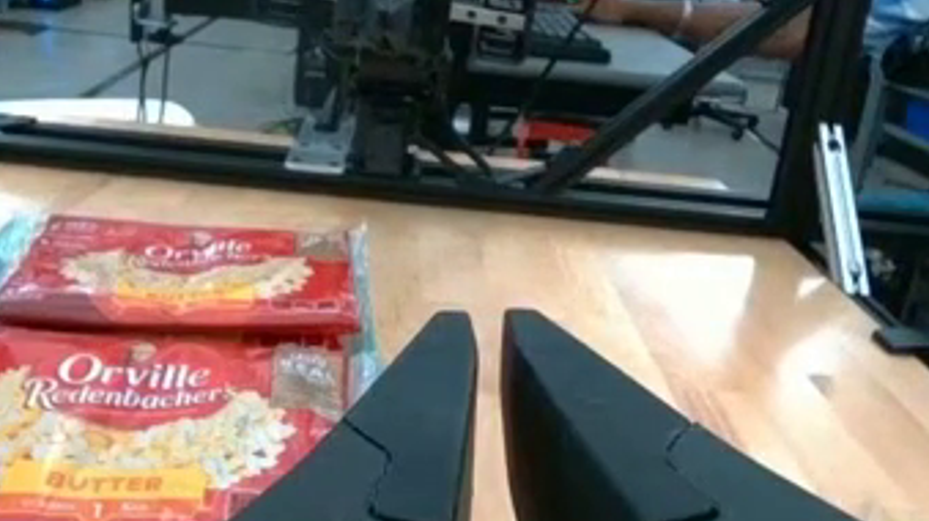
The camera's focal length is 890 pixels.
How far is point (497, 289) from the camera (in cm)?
60.5
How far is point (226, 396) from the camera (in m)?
0.317
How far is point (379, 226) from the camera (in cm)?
70.0
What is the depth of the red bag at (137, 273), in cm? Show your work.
Real size: about 15.4 cm
Endpoints: (15, 271), (355, 279)
Size in the image = sqrt((355 - 15)^2 + (279 - 271)^2) = 340 px
Depth = focal length * real size / size in the image = 890 * 15.4 / 340 = 40.3 cm
